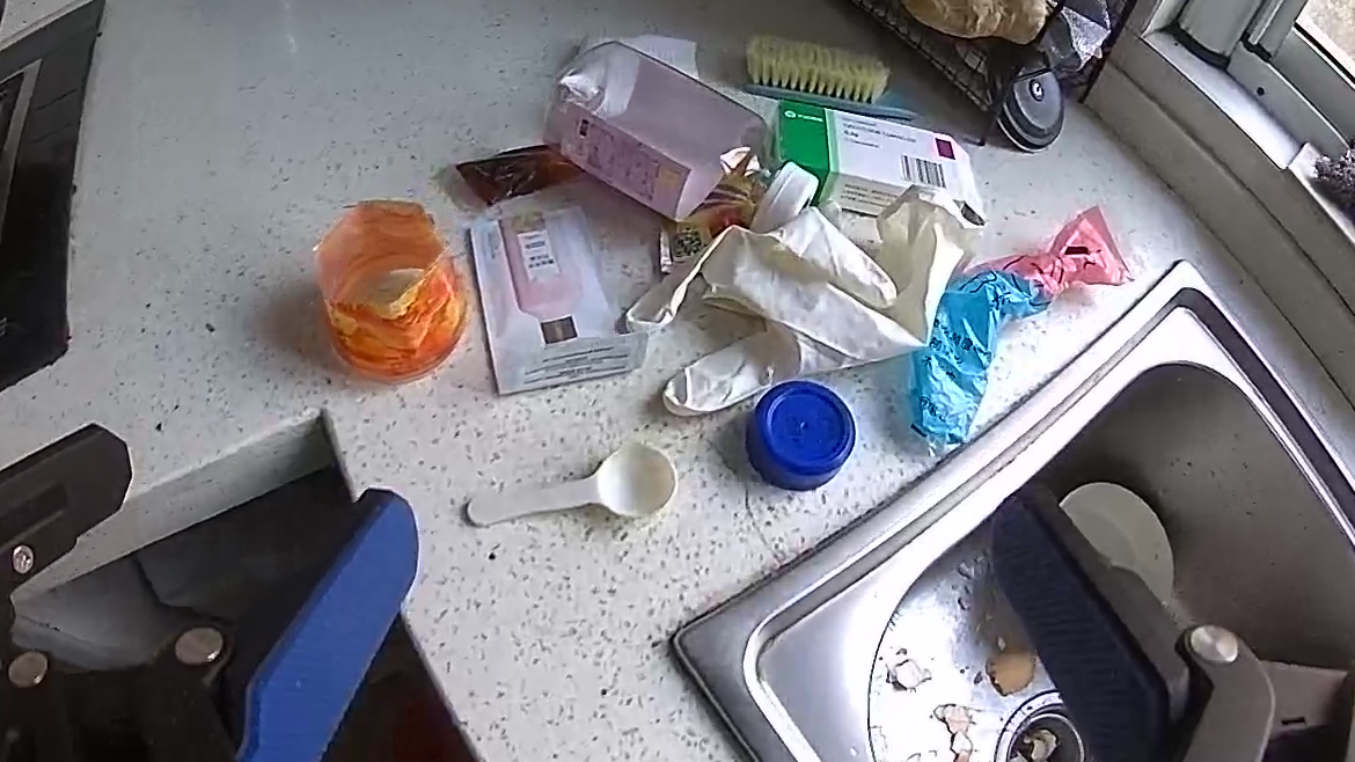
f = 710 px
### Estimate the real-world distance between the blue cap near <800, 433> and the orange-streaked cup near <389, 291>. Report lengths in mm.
I'd say 172 millimetres.

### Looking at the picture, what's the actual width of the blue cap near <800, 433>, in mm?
Around 45 millimetres, I'd say.

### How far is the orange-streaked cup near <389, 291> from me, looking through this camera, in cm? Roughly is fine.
I'd estimate 25 centimetres.

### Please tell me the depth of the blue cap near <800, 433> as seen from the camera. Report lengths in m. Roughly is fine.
Approximately 0.28 metres.

